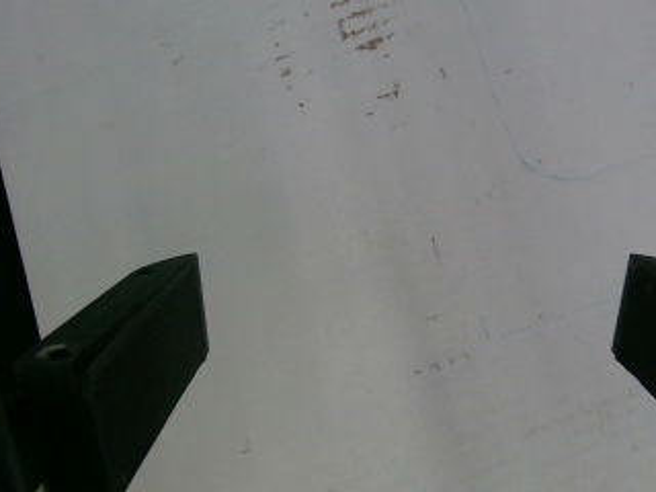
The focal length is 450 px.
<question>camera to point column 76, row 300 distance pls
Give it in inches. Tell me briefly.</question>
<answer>In this image, the depth of point column 76, row 300 is roughly 10.9in.</answer>
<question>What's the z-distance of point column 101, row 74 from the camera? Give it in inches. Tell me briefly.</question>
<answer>Point column 101, row 74 has a depth from the camera of 11.3in.</answer>
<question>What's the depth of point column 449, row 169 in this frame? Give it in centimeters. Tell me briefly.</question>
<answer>The camera sees point column 449, row 169 at a depth of 25.7cm.</answer>
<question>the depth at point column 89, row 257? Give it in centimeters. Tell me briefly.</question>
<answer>Point column 89, row 257 has a depth from the camera of 27.8cm.</answer>
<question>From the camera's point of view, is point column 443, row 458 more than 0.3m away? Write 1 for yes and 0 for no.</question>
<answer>0</answer>
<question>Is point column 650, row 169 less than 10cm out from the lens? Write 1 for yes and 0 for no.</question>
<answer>0</answer>
